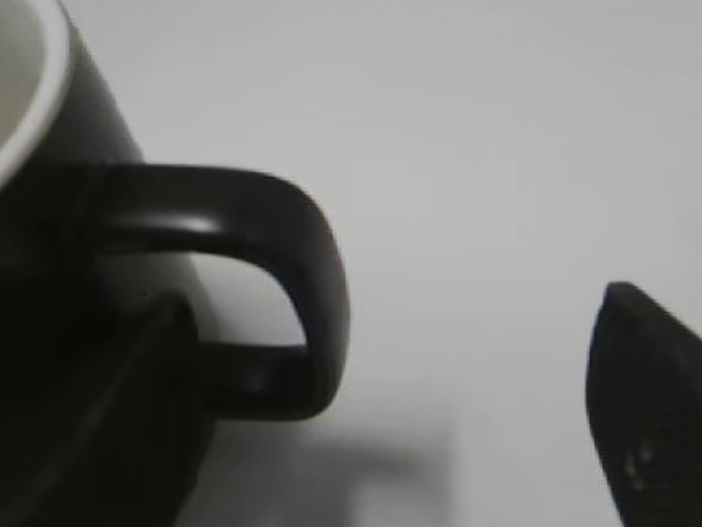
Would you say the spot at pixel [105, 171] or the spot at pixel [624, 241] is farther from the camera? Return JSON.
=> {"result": "spot at pixel [624, 241]"}
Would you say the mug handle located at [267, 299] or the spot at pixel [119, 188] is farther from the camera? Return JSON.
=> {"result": "mug handle located at [267, 299]"}
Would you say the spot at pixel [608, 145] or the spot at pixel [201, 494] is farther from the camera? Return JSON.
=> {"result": "spot at pixel [608, 145]"}
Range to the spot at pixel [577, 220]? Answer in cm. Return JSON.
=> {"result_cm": 18.8}
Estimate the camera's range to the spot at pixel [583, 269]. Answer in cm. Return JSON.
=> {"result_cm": 17.9}
